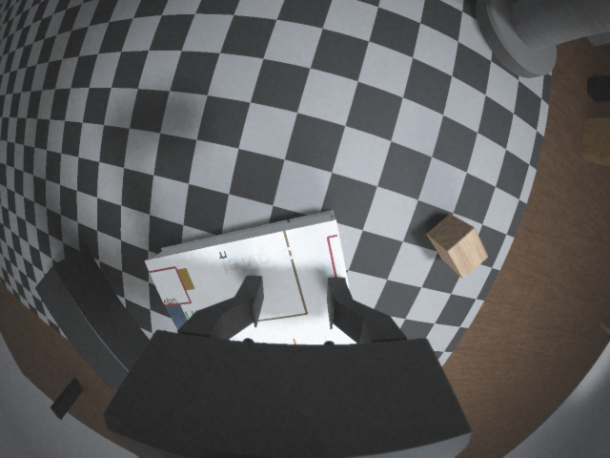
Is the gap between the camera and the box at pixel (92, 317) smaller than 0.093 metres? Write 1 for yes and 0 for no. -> 0
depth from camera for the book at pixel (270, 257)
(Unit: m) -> Roughly 0.166 metres.
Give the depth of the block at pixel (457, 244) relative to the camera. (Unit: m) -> 0.149 metres.
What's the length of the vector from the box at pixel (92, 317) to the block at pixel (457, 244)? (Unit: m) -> It comes to 0.314 metres.
